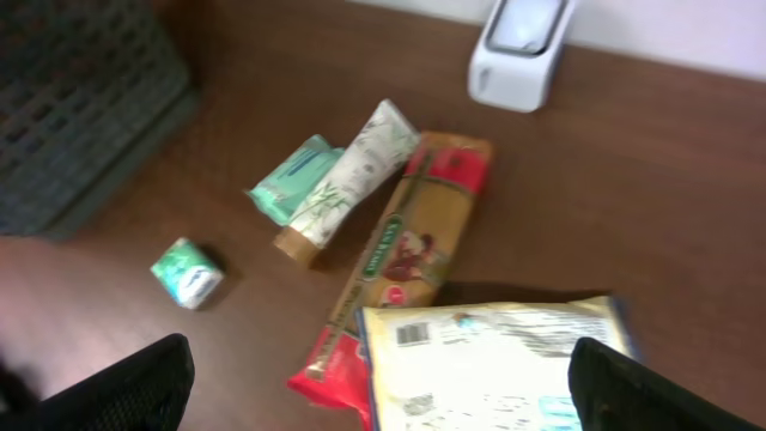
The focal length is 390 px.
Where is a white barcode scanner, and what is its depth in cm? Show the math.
Pixel: (517, 52)
Edges: (481, 36), (556, 60)
Span in pixels = sqrt((556 - 481)^2 + (60 - 36)^2) = 79 px
Real span ≈ 9.2 cm
Depth = focal length * real span / span in pixels = 390 * 9.2 / 79 = 45.4 cm
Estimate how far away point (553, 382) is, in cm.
29.5
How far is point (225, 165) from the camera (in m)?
0.562
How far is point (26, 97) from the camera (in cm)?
45.3
